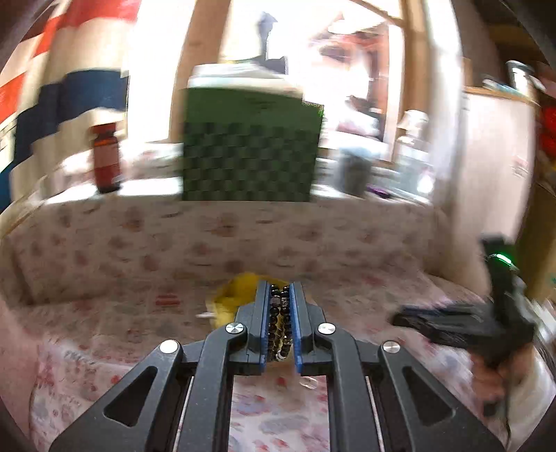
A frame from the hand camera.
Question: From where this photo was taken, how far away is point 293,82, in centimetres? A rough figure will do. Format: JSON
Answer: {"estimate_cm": 23}

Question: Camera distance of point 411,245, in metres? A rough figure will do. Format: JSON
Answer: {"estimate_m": 0.43}

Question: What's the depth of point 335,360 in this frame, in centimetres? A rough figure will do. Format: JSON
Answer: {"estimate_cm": 6}

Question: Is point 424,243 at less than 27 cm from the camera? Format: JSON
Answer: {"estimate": false}

